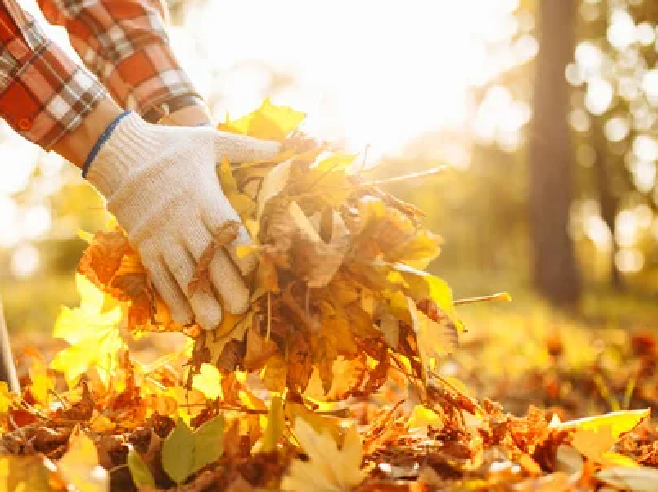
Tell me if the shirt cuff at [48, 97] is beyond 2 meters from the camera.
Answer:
No
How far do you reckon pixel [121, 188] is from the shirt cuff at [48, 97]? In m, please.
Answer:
Around 0.108 meters, point to point.
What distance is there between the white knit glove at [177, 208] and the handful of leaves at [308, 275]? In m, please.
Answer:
My estimate is 0.142 meters.
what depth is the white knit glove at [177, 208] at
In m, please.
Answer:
0.916 meters or so.
